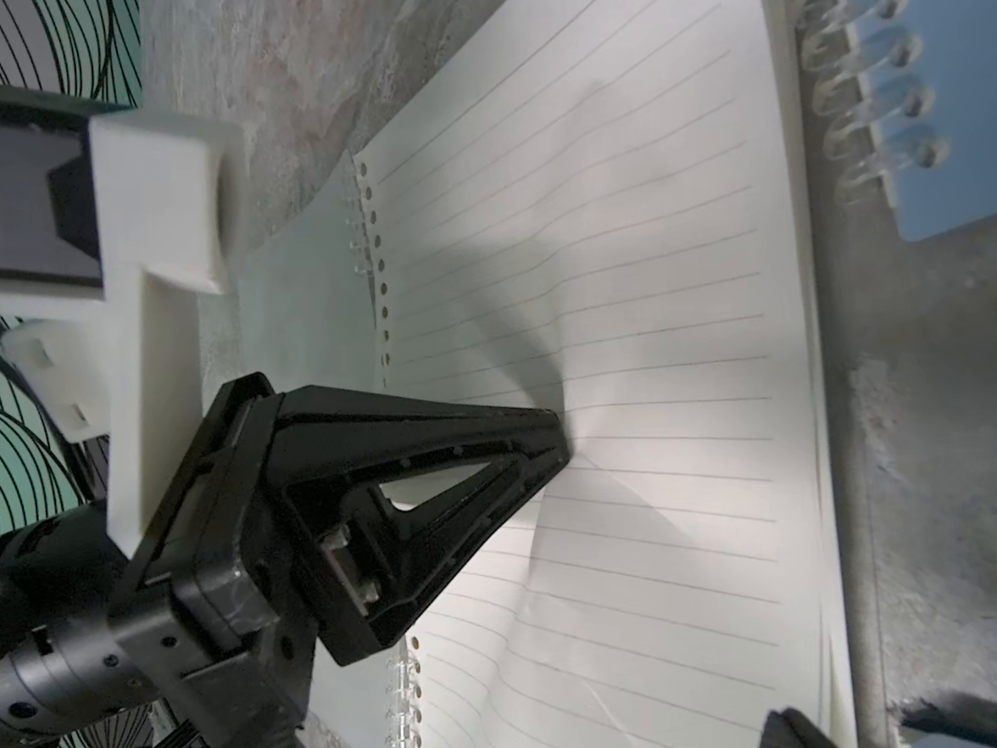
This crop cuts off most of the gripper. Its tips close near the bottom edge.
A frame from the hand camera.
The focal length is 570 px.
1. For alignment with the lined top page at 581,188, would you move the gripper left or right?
Right.
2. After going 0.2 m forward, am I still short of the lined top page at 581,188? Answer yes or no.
No.
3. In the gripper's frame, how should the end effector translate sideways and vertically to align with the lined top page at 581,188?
Right by 0.018 m and up by 0.069 m.
